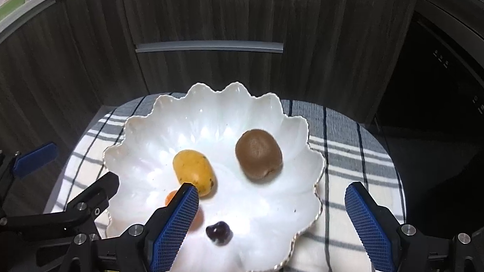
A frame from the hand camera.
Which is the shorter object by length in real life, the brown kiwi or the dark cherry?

the dark cherry

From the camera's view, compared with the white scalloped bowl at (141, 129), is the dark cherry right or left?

right

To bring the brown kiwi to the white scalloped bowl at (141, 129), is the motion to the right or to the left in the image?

left

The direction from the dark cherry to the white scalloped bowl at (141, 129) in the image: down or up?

up

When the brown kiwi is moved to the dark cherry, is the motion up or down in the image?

down

